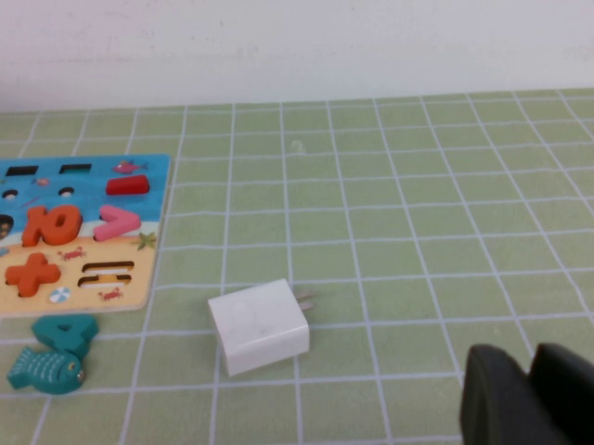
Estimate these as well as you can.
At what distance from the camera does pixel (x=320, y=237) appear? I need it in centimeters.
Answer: ~43.0 centimeters.
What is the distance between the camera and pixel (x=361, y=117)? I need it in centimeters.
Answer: ~55.9 centimeters.
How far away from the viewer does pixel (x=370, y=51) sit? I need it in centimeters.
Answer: ~55.4 centimeters.
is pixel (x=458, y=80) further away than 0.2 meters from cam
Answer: Yep.
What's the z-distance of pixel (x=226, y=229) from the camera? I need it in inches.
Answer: ~17.2 inches.
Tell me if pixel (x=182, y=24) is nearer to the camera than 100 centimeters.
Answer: Yep.
